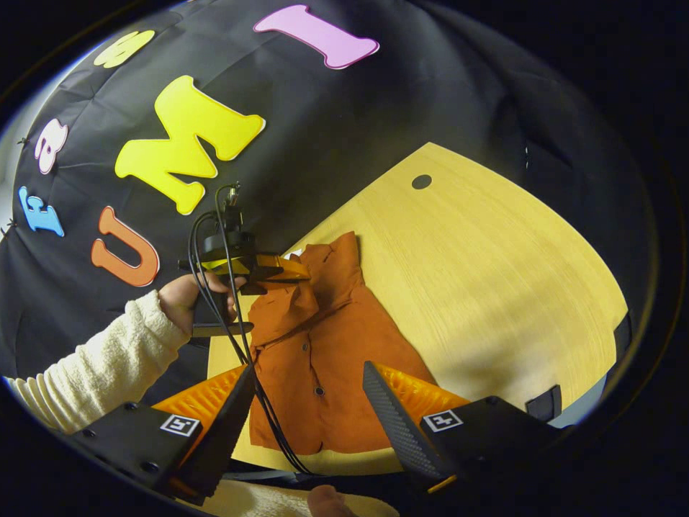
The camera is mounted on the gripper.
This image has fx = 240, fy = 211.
(1) How far off is the spot at (x=324, y=358) from whoever took this picture? I need it in mm.
Solution: Approx. 443 millimetres.
(2) closer one? the spot at (x=368, y=139) / the spot at (x=338, y=415)
Solution: The spot at (x=338, y=415).
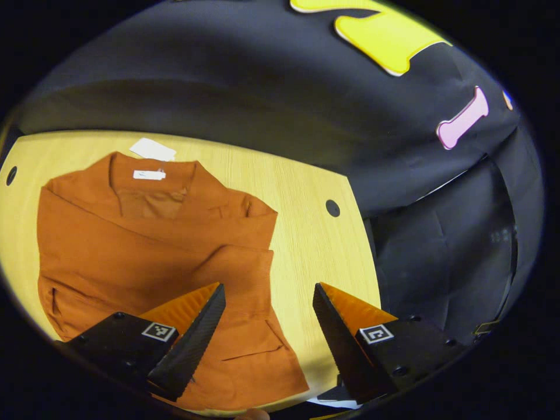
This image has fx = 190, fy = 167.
(3) How far off is the spot at (x=245, y=212) from whoever took this picture? I need it in mm.
Solution: Approx. 341 millimetres.
(4) closer one? the spot at (x=269, y=347) / the spot at (x=285, y=289)
Solution: The spot at (x=269, y=347).
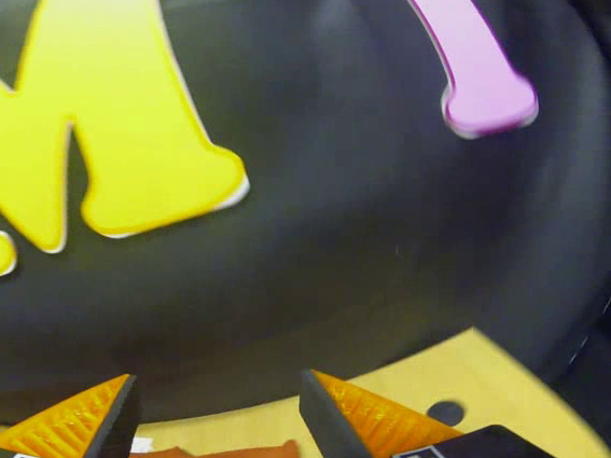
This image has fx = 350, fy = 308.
(5) How far off is the spot at (x=232, y=217) from whoever took this picture? I need it in mm.
Solution: Approx. 344 millimetres.
(6) closer one? the spot at (x=94, y=11) / the spot at (x=188, y=412)
Solution: The spot at (x=94, y=11).
